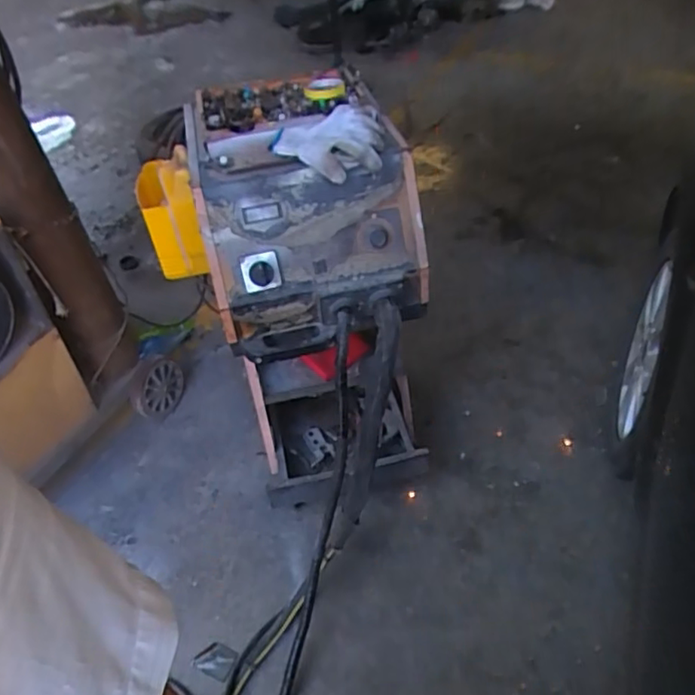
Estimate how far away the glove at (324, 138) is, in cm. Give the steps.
Edges: (271, 147), (383, 146)
True size ≈ 18.8 cm
Size in the image = √((383 − 271)² + (147 − 146)²) = 112 px
Focal length ≈ 590 px
Distance from the camera = focal length × true size ÷ size in the image = 590 × 18.8 ÷ 112 = 99.0 cm
